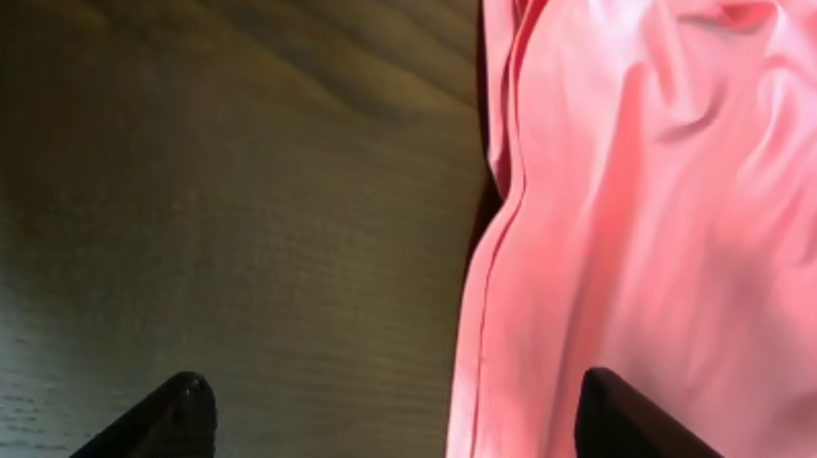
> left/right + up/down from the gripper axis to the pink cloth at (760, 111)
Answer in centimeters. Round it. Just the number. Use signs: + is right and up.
[+17, -4]
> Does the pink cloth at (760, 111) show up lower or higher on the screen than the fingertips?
higher
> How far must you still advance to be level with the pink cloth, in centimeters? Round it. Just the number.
21
